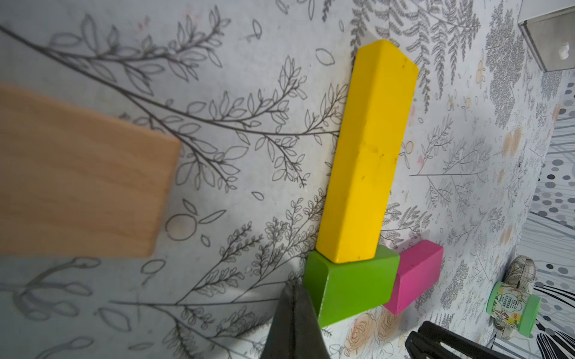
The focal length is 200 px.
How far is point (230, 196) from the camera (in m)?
0.07
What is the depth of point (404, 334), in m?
0.19
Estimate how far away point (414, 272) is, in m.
0.14
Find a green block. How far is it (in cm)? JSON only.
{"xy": [352, 287], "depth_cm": 9.8}
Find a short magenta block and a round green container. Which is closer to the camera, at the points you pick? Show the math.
Short magenta block: at (420, 259), depth ≈ 14.4 cm
Round green container: at (512, 305), depth ≈ 38.8 cm
Compare the depths: 14.4 < 38.8
Closer: short magenta block
